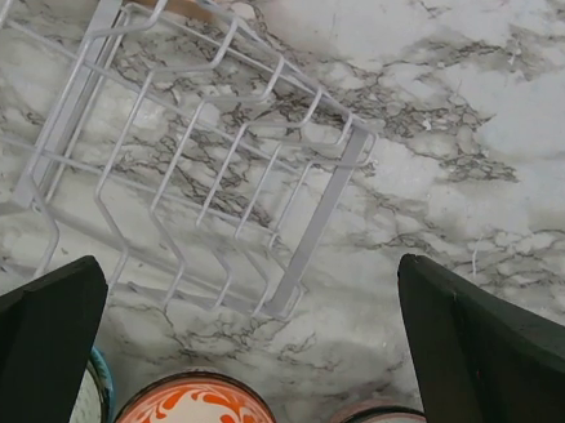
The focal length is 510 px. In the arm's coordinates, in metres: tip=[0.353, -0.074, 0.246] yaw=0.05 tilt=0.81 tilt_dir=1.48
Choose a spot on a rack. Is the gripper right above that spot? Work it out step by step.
Rack: at (217, 183)
Spot straight below the gripper: (216, 205)
Error right in the picture ≈ 0.000 m
Error up in the picture ≈ 0.017 m
Picture right, in the arm's axes = (cos(yaw), sin(yaw)) = (cos(0.05), sin(0.05)) = (0.999, 0.050)
Picture up, in the arm's axes = (-sin(yaw), cos(yaw)) = (-0.050, 0.999)
Move = error right × picture right + error up × picture up = 0.000 × (0.999, 0.050) + 0.017 × (-0.050, 0.999) = (-0.001, 0.017) m
New position = tip + move = (0.353, -0.074) + (-0.001, 0.017) = (0.352, -0.057) m
Distance to move = √((-0.001)² + 0.017²) = 0.017 m
Lined up (within 0.02 m)? 0.017 < 0.02, so yes
